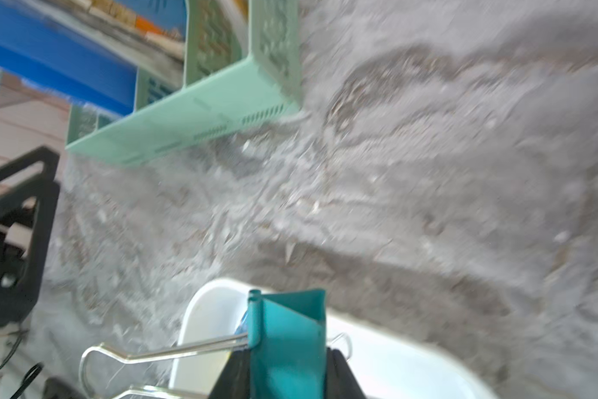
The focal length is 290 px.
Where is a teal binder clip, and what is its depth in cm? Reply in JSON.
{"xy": [286, 317], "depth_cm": 8.1}
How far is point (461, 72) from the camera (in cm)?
24.1
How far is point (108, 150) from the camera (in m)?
0.41
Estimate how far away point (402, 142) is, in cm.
25.5
